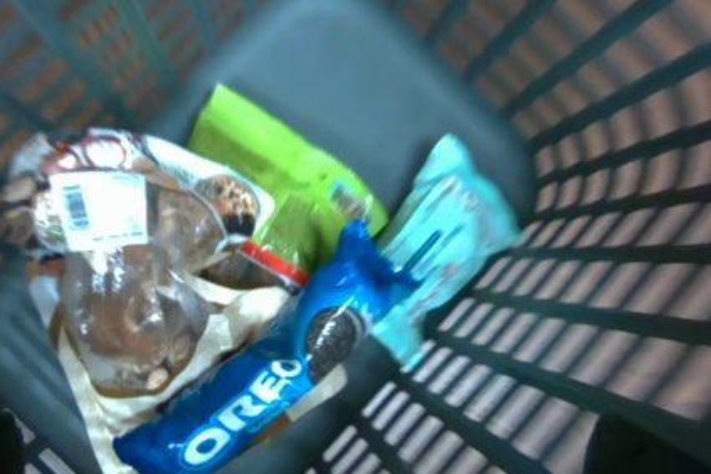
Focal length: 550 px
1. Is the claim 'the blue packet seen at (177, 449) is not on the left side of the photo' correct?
No.
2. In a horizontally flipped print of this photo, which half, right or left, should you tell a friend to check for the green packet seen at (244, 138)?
Right.
